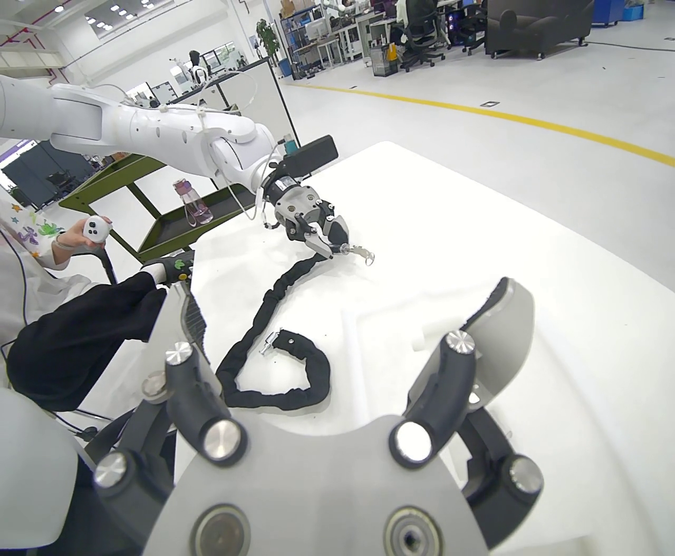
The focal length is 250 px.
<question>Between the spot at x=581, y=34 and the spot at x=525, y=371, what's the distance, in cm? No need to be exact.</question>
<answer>Around 335 cm.</answer>
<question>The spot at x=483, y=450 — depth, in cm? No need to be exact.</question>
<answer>About 7 cm from the camera.</answer>
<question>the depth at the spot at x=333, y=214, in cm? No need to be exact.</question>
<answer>It's roughly 41 cm from the lens.</answer>
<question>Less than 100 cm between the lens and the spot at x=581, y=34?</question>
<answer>No</answer>
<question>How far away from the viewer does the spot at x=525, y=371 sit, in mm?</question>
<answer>I'd estimate 216 mm.</answer>
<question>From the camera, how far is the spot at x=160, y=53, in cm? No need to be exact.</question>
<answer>436 cm or so.</answer>
